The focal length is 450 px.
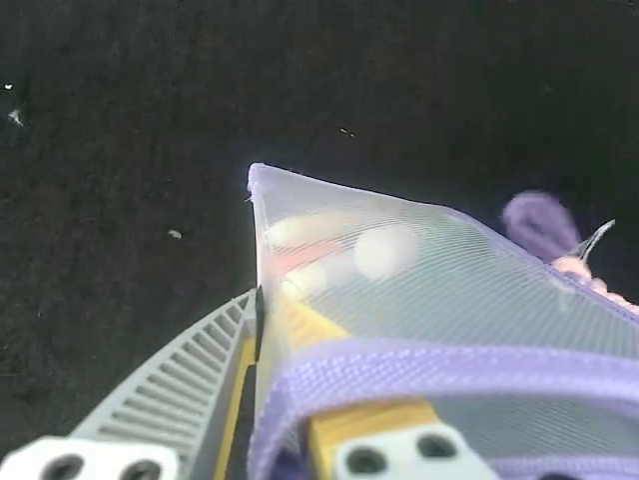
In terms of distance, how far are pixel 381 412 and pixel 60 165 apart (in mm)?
248

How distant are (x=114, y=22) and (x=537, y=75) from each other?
252mm

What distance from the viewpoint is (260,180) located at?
0.253 metres

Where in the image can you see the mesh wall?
(419, 290)

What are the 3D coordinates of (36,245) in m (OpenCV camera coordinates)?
(-0.158, 0.007, 0.266)

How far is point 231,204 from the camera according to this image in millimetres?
272

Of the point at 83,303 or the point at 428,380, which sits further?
the point at 83,303

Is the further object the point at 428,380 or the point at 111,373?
the point at 111,373

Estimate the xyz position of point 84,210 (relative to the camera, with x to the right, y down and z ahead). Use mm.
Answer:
(-131, -14, 266)

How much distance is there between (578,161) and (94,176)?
0.971ft

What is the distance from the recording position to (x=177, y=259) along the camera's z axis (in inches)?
10.74

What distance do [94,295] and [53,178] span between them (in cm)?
7.2

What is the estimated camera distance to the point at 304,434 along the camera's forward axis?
8.4 centimetres

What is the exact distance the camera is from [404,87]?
0.900ft

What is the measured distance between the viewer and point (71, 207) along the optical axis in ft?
0.869

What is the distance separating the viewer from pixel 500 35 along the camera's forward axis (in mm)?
276

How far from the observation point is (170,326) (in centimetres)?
27.6
